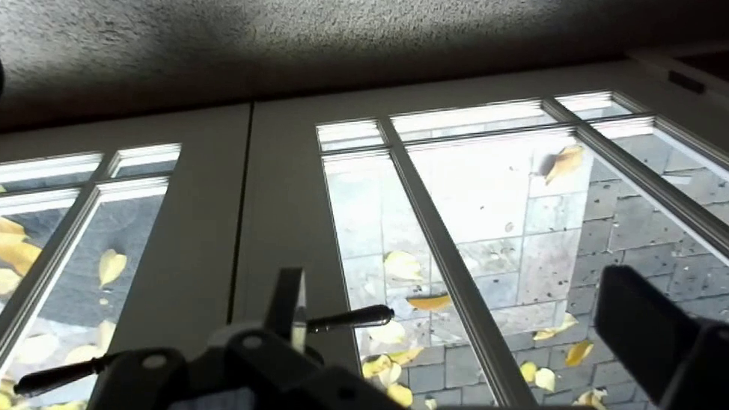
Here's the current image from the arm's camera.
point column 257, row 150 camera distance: 40.5 inches.
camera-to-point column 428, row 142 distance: 42.2 inches.
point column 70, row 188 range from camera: 40.8 inches.
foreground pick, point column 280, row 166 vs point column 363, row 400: Point column 363, row 400.
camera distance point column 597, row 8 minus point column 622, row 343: 45.4 inches.
